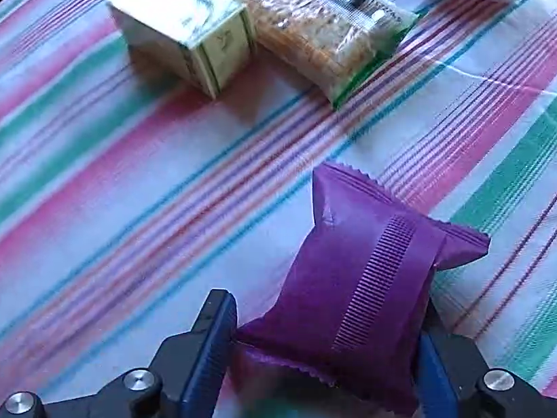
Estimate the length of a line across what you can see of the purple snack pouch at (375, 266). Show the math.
Real span ≈ 5.2 cm
Edge pixels: (321, 381), (405, 204)
Span in the image = √((405 − 321)² + (381 − 204)²) = 196 px
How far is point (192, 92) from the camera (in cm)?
16.5
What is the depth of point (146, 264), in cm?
13.2
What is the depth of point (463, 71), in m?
0.16
